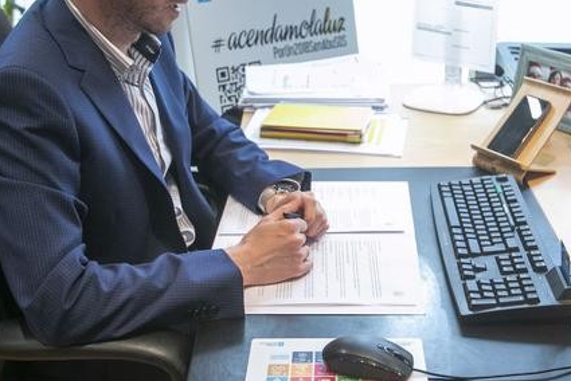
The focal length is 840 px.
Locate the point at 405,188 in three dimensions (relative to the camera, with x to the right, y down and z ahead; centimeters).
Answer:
(23, 0, 160)

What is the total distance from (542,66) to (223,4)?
0.82 metres

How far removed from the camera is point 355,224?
1459mm

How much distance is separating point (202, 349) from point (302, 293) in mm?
185

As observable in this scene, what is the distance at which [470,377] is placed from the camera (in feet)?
3.47

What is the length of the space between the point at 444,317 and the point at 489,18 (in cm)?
99

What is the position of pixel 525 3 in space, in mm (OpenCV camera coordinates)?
(790, -616, 2666)

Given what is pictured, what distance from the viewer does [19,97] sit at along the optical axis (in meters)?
1.26

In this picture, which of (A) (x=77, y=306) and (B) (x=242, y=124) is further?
(B) (x=242, y=124)

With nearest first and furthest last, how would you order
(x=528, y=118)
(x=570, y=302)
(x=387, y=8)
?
(x=570, y=302)
(x=528, y=118)
(x=387, y=8)

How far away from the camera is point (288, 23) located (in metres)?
2.20

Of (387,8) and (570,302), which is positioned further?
(387,8)

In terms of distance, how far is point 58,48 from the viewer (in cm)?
138

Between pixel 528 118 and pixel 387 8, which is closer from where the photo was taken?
pixel 528 118

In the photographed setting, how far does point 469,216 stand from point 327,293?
1.08 feet

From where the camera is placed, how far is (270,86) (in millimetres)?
2152

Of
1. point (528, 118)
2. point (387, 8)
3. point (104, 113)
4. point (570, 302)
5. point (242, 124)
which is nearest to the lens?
point (570, 302)

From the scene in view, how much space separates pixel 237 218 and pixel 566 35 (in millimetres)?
1649

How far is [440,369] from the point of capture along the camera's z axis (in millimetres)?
1077

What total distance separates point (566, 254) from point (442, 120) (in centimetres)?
81

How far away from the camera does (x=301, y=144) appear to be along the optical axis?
184 centimetres

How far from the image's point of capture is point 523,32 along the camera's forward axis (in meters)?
2.72

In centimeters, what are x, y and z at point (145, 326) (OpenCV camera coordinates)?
(-20, 19, 122)
